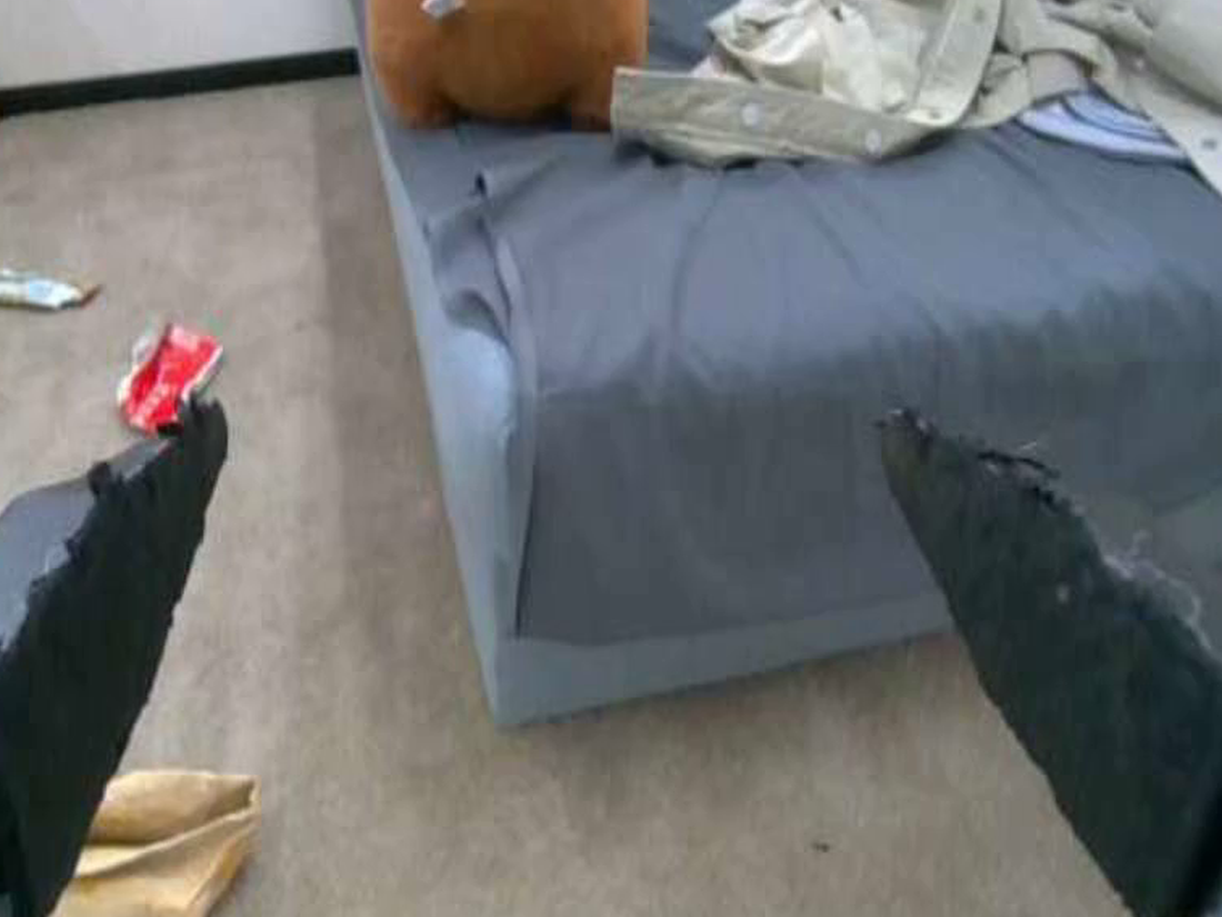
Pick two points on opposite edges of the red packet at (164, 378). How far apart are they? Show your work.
True span ≈ 15.2 cm
Edge pixels: (139, 430), (189, 329)
Span in pixels = √((189 − 139)² + (430 − 329)²) = 113 px
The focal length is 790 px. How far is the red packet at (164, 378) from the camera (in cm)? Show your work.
Distance = focal length × true span ÷ span in pixels = 790 × 15.2 ÷ 113 = 106.3 cm
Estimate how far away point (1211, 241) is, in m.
0.603
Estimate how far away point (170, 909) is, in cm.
57.2
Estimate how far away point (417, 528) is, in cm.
88.3
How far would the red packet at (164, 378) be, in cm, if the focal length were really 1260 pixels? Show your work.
Distance = focal length × true span ÷ span in pixels = 1260 × 15.2 ÷ 113 = 169.5 cm
